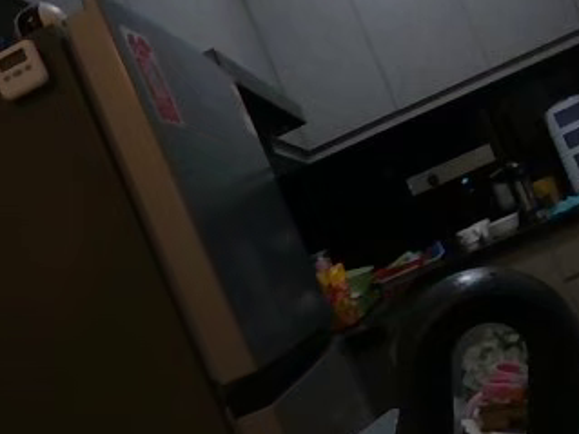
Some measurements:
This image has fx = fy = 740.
(1) Estimate depth: the surface at (102, 147). I need it in mm. No need to be exact. Tell me briefly.
Solution: Looks like 910 mm.
(2) Give me the depth of the surface at (138, 57). I need it in mm. No need to be exact. Tell me briefly.
Solution: Maybe 971 mm.
(3) Of the surface at (207, 253) and the surface at (416, 331), which is a longer way from the camera? Tell me briefly.
Solution: The surface at (207, 253), it's more distant.
(4) What depth does the camera see the surface at (264, 329) at (mm)? No need to be exact. Tell me briefly.
Solution: Looks like 946 mm.
